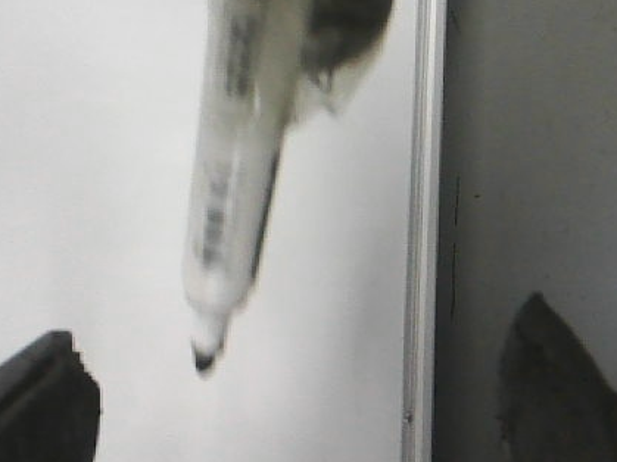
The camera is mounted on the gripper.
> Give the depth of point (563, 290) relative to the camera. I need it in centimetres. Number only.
99.7
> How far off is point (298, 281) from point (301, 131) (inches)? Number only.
2.7
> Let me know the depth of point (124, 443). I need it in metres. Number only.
0.291
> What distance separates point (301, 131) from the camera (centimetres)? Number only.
32.9
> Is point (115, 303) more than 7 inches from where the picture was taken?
yes
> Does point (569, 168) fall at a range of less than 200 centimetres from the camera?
yes
